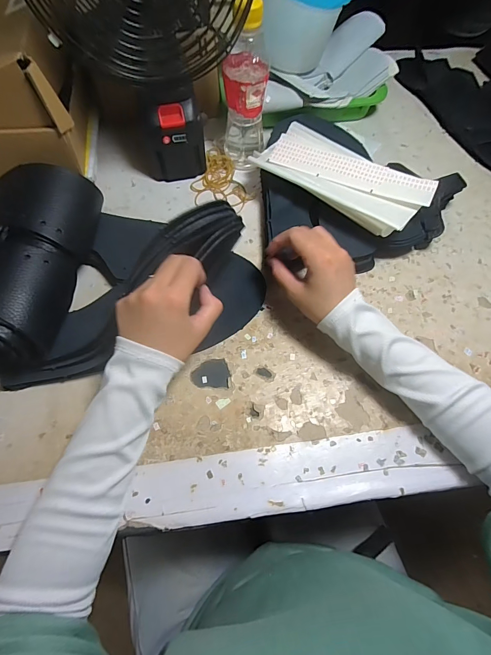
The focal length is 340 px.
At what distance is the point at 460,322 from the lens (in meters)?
0.41

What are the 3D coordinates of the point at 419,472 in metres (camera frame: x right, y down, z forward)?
(0.174, 0.145, 0.339)

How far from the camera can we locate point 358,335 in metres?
0.33

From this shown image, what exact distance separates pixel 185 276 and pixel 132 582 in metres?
0.46

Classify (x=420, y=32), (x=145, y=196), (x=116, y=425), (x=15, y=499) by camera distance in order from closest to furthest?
1. (x=116, y=425)
2. (x=15, y=499)
3. (x=145, y=196)
4. (x=420, y=32)

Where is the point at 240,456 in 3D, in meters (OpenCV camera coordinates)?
(-0.005, 0.130, 0.342)

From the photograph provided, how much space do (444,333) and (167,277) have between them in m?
0.33

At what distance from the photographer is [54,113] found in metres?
0.36

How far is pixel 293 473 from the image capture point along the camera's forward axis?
0.34 meters

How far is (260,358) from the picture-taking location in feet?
1.28

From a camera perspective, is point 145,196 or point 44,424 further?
point 145,196

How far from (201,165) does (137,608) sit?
24.10 inches

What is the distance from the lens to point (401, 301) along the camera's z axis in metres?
0.42

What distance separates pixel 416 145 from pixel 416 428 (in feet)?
1.45

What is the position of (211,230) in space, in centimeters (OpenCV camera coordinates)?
(-3.2, -9.3, 32.5)

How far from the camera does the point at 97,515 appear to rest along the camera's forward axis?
0.28m

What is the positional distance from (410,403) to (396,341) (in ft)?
0.21

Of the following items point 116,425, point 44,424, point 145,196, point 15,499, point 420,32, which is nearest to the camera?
point 116,425

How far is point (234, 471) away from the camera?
1.105ft

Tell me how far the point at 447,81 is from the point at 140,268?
0.63 m

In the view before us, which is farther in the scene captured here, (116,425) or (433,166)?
(433,166)

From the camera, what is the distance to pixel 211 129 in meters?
0.55

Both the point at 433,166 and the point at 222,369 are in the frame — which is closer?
the point at 222,369
